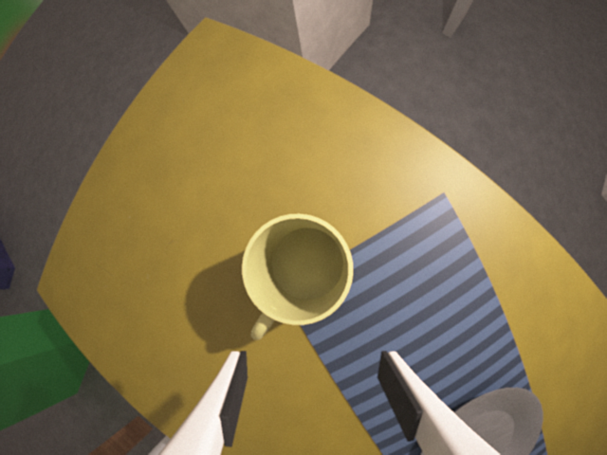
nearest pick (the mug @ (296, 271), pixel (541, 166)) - the mug @ (296, 271)
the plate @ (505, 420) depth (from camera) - 10.3 inches
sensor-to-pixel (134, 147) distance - 13.4 inches
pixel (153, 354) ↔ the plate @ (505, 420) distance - 18.2 inches
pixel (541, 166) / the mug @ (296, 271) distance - 59.4 inches
